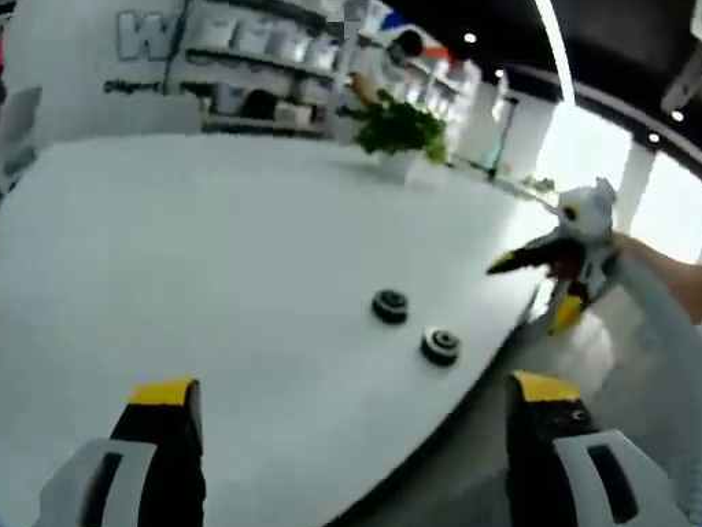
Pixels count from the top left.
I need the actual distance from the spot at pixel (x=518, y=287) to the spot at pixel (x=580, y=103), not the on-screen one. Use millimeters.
Around 5013 millimeters.
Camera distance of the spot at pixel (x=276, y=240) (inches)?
Around 15.8 inches.
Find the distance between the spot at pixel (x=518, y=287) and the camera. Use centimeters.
Around 39.3 centimeters.
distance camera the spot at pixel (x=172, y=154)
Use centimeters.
Around 72.5 centimeters.
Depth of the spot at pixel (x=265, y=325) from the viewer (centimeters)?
Around 26.6 centimeters.
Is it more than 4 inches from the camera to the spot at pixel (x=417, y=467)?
Yes.
